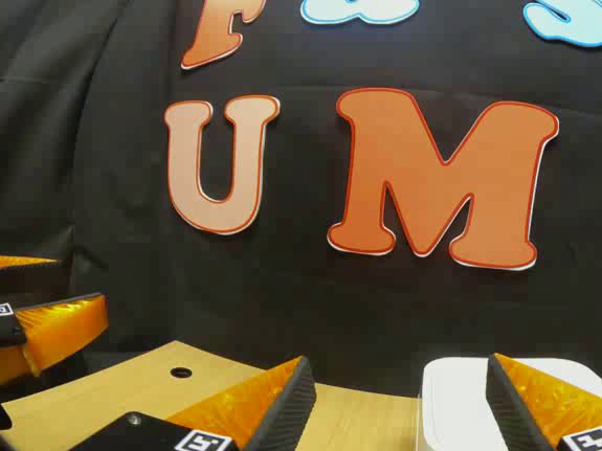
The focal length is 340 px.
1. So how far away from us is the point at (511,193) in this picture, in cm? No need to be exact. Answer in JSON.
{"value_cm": 45}
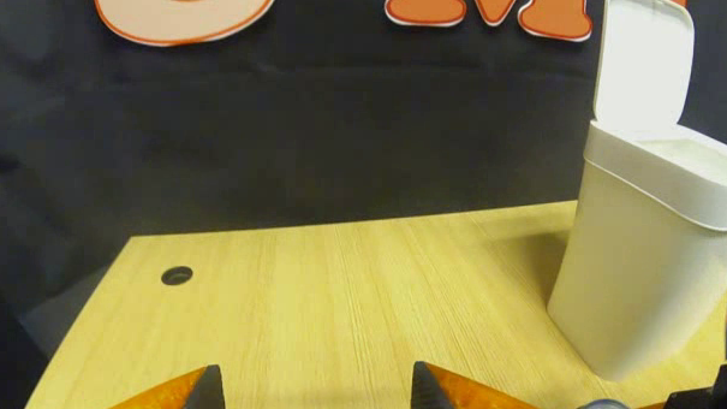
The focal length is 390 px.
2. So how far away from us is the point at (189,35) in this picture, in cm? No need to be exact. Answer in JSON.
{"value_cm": 42}
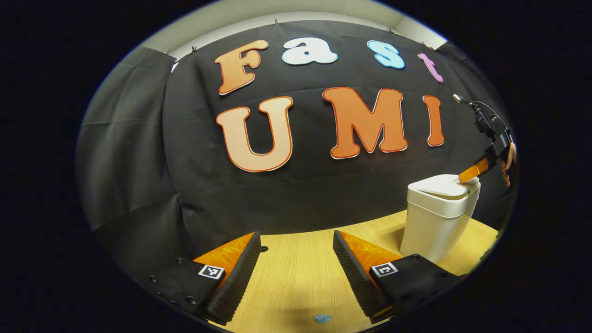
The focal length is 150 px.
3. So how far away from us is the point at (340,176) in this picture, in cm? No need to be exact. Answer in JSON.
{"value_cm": 56}
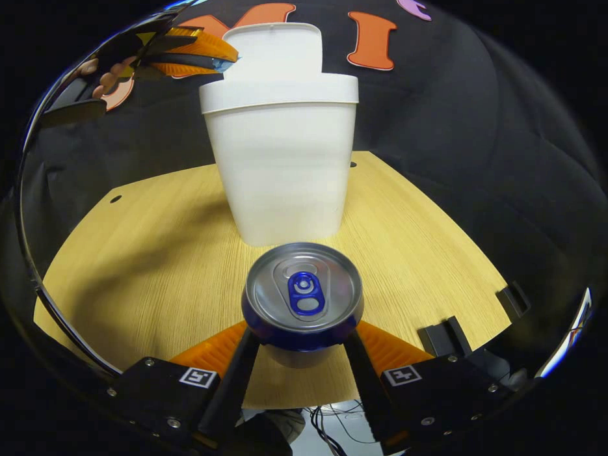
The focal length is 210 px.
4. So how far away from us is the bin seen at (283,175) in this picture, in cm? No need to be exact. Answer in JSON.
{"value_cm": 24}
